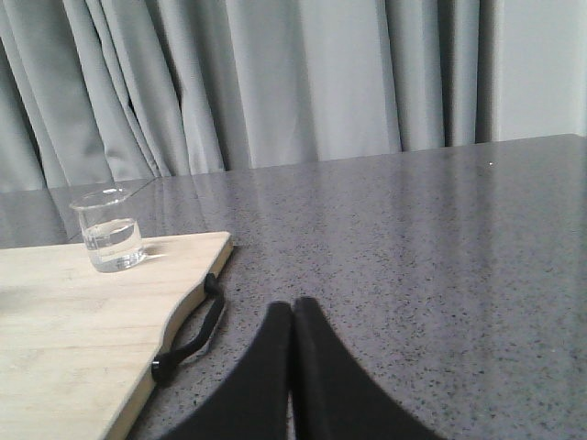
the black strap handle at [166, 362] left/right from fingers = 7.3 centimetres to the left.
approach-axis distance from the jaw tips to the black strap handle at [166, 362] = 11.2 centimetres.
